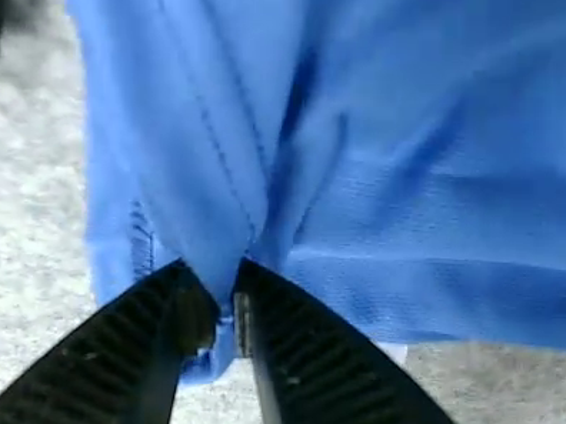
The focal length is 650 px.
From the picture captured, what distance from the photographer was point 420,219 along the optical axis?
14.5cm

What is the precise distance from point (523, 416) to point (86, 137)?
0.178m

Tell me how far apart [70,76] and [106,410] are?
7.0cm

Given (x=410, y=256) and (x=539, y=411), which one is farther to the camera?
(x=539, y=411)

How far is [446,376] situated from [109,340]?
0.141m

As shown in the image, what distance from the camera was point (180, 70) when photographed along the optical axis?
0.385ft

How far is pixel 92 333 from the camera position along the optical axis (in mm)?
103

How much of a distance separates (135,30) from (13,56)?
1.16 inches

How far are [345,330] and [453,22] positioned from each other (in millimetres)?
58

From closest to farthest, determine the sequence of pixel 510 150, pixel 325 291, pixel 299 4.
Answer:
1. pixel 299 4
2. pixel 510 150
3. pixel 325 291

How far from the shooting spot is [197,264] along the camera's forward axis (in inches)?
5.13

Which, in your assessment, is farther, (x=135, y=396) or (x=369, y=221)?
(x=369, y=221)

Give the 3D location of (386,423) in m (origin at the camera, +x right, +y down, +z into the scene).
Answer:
(0.013, 0.027, 0.087)

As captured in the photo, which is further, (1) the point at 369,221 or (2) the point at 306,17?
(1) the point at 369,221

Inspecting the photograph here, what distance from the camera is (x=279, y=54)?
0.118 metres

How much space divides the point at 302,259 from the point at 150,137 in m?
0.052

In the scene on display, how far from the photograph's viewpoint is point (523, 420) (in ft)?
0.771

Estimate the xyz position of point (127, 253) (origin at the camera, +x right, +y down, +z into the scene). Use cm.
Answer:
(-3.6, 1.0, 15.0)

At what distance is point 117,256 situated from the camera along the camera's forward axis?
153mm

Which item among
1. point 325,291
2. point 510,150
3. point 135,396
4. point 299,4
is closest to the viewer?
point 135,396

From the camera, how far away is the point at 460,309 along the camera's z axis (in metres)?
0.172

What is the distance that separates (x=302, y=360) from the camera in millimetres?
100

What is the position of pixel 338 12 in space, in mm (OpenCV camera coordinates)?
(10, -36, 115)
